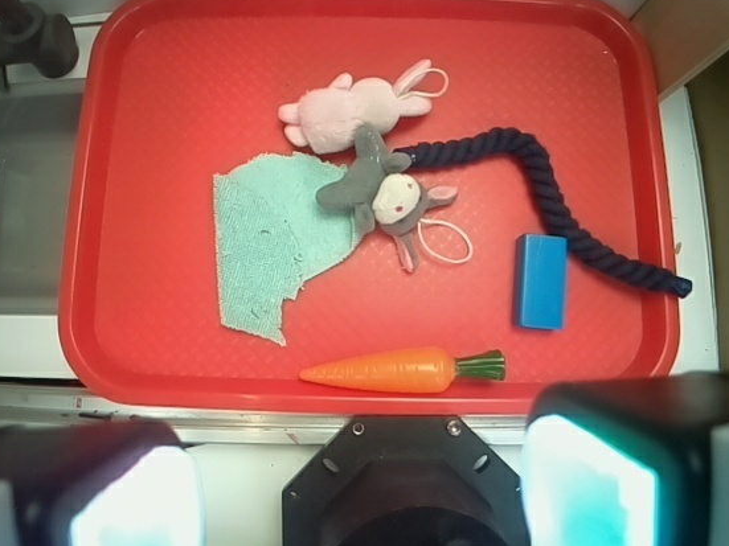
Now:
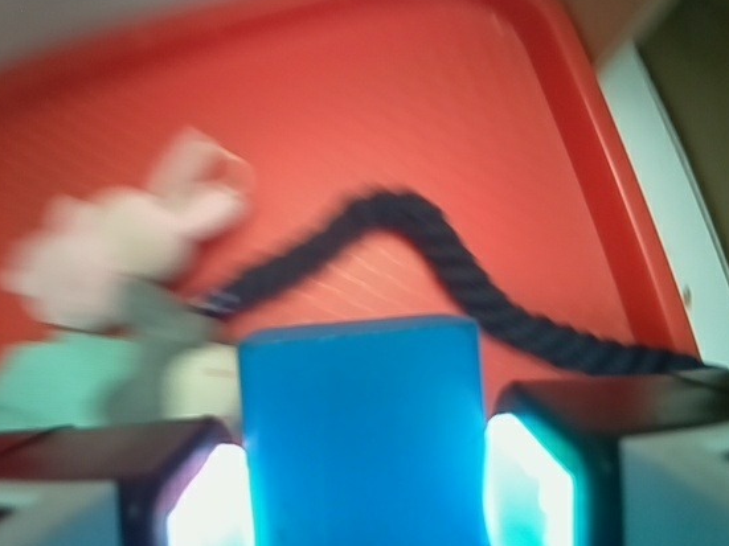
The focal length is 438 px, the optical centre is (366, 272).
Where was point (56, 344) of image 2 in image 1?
[290, 158]
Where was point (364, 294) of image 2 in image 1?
[485, 185]
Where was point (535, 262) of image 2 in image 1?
[591, 198]
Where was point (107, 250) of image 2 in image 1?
[362, 107]
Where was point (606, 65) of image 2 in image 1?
[666, 97]
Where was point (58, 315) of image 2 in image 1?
[314, 137]
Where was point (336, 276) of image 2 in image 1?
[471, 170]
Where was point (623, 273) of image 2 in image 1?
[642, 220]
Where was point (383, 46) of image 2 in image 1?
[533, 43]
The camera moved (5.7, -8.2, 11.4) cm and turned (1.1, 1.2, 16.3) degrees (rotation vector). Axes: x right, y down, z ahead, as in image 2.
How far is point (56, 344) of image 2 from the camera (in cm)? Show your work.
Match in image 1: (290, 158)
Lens distortion: too large to triangulate
Estimated depth ≈ 17.8 cm
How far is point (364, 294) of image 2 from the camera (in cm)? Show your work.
Match in image 1: (485, 185)
Lens distortion: small
With the camera's turn undone = (485, 185) rotated by (-1.1, -1.2, -16.3) degrees = (447, 166)
Parallax in y = 166 - 294 = -128 px
Pixels from centre = 166 - 272 = -106 px
Depth = (focal length * move down - pixels from centre * move ahead) / parallax = (438 * (-8.2) - (-106) * 11.4) / (-128) = (-3591.6 - (-1208.4)) / (-128) = -2383.2 / (-128) = 18.6 cm
